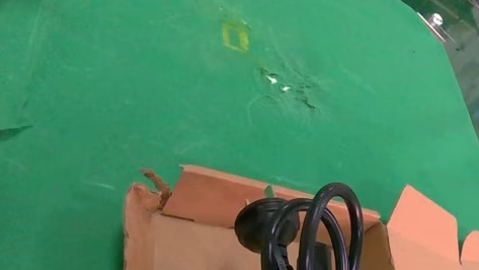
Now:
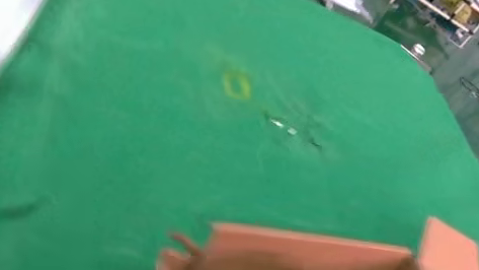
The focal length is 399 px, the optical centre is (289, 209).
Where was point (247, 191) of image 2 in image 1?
[231, 142]
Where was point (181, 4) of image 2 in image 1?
out of view
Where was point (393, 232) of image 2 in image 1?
[374, 199]
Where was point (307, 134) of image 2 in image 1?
[301, 93]
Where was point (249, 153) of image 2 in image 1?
[238, 106]
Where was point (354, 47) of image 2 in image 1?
[368, 10]
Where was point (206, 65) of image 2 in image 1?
[206, 13]
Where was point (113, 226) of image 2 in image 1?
[93, 160]
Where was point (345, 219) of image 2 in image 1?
[327, 180]
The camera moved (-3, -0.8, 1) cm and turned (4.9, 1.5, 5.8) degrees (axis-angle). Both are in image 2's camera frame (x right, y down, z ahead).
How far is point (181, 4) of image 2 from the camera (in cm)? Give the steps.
In image 1: out of view, so can't triangulate
Depth by eye ≈ 47.3 cm
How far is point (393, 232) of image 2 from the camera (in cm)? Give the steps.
In image 1: (374, 199)
Lens distortion: small
With the camera's turn undone = (374, 199) rotated by (-4.9, -1.5, -5.8) degrees = (363, 225)
Disparity in x = 363 - 393 = -30 px
Pixels from centre = 363 - 289 = 74 px
Depth = (focal length × move right - pixels from centre × move ahead) / disparity = (399 × (-3) - 74 × 1) / (-30) = (-1197 - 74) / (-30) = -1271 / (-30) = 42.4 cm
